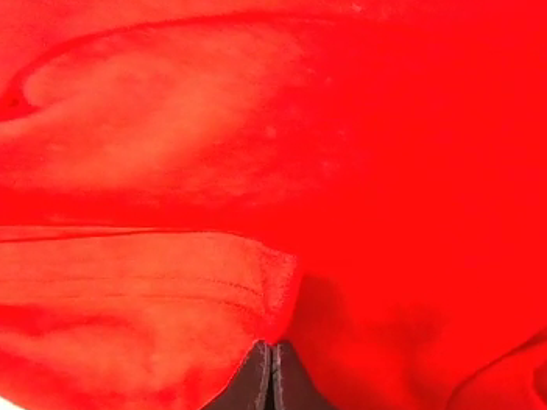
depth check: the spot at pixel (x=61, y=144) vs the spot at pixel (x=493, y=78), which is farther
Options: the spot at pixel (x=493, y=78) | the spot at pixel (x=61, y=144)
the spot at pixel (x=61, y=144)
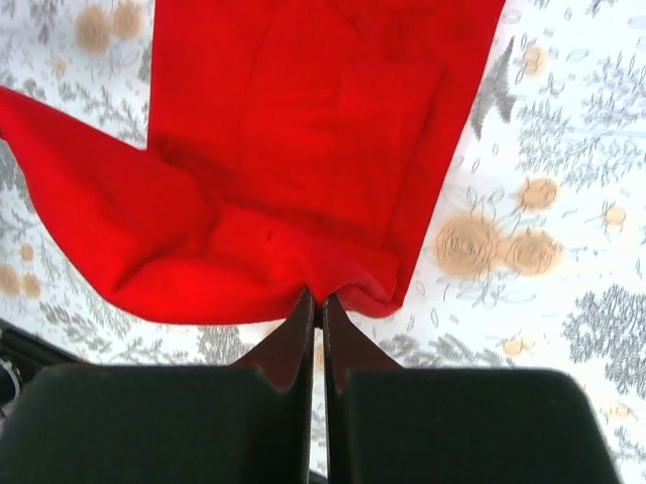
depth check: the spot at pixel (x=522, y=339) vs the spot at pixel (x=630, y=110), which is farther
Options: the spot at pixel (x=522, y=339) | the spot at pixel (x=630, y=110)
the spot at pixel (x=522, y=339)
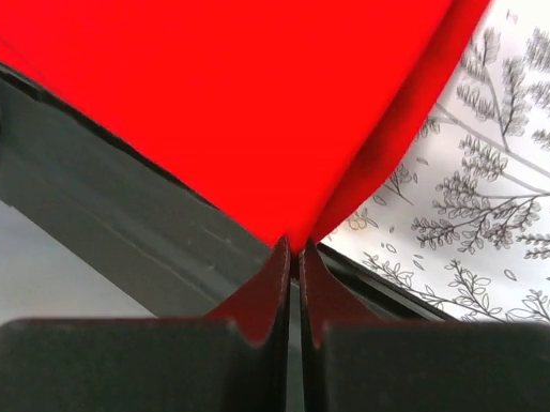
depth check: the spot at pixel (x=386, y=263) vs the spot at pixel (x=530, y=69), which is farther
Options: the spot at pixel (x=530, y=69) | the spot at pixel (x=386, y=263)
the spot at pixel (x=386, y=263)
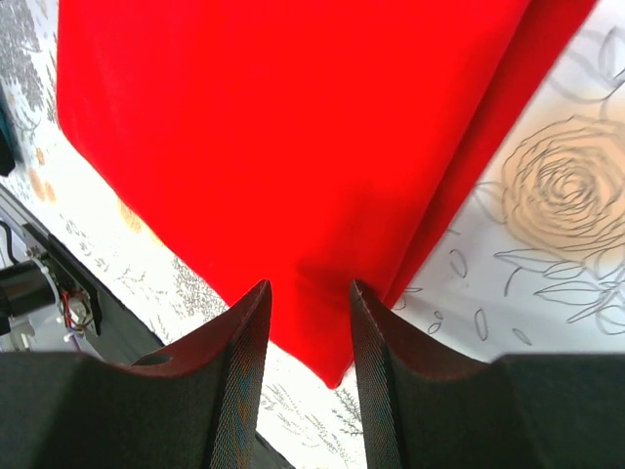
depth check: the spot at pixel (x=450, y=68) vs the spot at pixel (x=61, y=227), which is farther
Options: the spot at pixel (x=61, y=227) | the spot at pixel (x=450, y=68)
the spot at pixel (x=61, y=227)
